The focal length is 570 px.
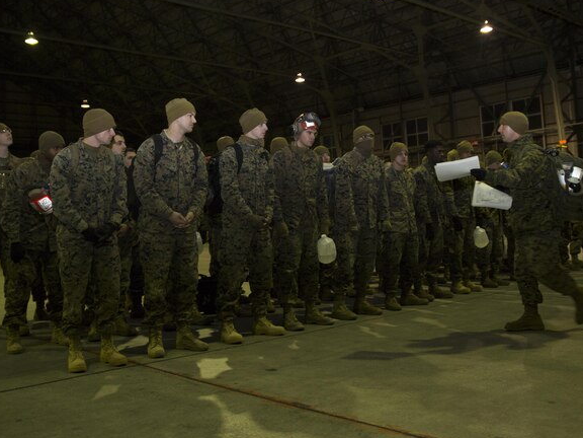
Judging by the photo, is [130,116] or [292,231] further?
[130,116]

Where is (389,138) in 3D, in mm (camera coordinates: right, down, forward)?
(4827, -3982, 28099)

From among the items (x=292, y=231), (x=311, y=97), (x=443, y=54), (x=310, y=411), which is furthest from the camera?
(x=311, y=97)

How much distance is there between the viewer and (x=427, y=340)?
199 inches

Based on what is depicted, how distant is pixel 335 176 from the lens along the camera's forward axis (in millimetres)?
6336

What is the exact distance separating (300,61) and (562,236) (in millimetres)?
18803

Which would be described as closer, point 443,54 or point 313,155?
point 313,155

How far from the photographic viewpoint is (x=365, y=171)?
6.50 meters

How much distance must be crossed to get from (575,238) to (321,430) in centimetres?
958

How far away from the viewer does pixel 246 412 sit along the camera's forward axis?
3246mm

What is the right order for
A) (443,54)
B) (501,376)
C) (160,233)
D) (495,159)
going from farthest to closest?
1. (443,54)
2. (495,159)
3. (160,233)
4. (501,376)

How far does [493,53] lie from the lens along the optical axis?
23798mm

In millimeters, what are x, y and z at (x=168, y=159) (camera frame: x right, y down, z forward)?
(-1056, -509, 4874)

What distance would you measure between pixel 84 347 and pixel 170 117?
2.26m

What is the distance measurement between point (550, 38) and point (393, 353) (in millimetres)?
19836

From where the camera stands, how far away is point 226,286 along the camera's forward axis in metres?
5.31

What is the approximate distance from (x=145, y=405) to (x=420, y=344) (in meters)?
2.47

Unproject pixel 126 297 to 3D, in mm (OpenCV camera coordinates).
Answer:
(-1860, 880, 6423)

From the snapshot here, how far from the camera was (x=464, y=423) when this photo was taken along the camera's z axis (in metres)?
2.98

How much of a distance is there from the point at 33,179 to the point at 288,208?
97.7 inches

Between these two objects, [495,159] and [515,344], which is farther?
[495,159]

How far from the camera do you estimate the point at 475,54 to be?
79.7 feet

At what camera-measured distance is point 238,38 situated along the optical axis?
25.3 m
